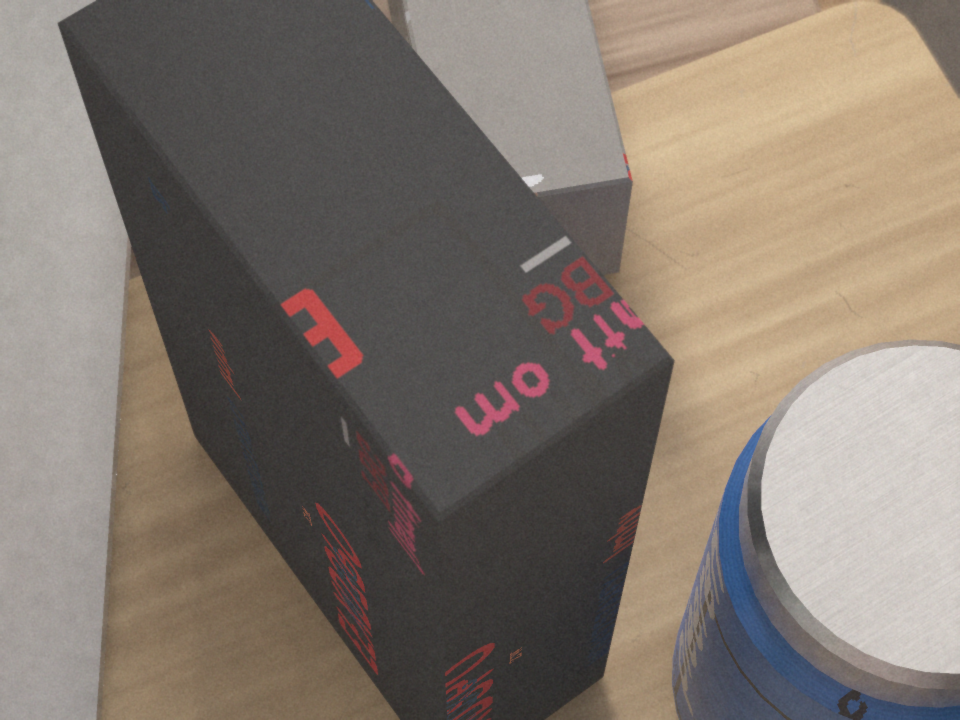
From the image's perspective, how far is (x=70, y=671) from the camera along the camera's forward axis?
1.394 ft

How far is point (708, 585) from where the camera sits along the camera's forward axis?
359 millimetres

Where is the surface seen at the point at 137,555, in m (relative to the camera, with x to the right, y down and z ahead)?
(-0.073, 0.042, 0.441)

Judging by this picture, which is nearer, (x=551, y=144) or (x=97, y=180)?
(x=551, y=144)

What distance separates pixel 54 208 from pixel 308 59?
0.609 feet

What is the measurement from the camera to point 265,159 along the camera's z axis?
0.291 metres

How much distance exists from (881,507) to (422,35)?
167 millimetres

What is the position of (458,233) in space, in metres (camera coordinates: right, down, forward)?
(-0.003, -0.018, 0.286)

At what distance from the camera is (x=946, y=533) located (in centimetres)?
32.4

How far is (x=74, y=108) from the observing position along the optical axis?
0.479 m

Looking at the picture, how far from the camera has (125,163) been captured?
12.62 inches

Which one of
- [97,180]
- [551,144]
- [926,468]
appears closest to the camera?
[926,468]

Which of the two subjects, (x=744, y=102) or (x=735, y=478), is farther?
(x=744, y=102)

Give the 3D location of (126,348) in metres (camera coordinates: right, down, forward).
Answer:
(-0.079, -0.003, 0.460)

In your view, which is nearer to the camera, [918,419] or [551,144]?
[918,419]

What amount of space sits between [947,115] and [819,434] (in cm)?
17.9

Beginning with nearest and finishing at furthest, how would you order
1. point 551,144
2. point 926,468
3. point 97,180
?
point 926,468 < point 551,144 < point 97,180

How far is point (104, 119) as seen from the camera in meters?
0.314

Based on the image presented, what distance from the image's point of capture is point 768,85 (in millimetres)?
489

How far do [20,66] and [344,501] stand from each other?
0.201 m

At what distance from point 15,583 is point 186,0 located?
0.173 metres

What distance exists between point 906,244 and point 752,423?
0.058 meters

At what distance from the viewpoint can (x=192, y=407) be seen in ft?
1.393
